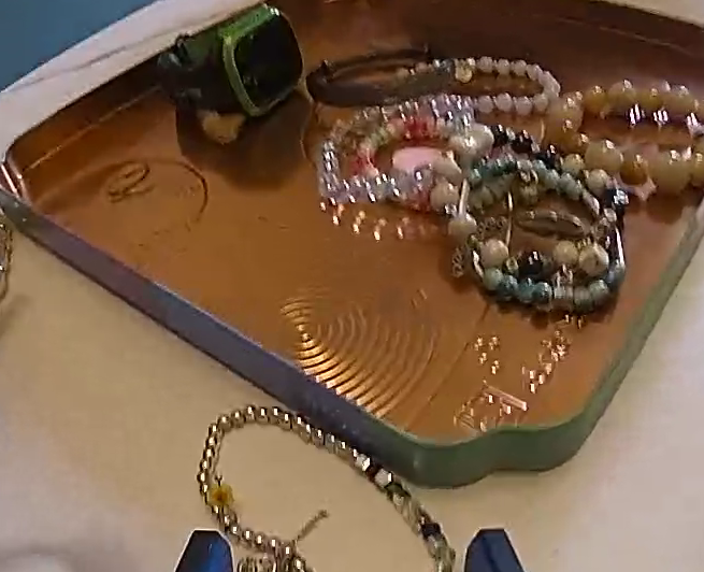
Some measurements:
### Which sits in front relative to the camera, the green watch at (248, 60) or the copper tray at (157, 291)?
The copper tray.

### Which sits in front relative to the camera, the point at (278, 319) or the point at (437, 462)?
The point at (437, 462).

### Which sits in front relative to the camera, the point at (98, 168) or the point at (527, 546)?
The point at (527, 546).

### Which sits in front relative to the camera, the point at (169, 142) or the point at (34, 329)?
The point at (34, 329).

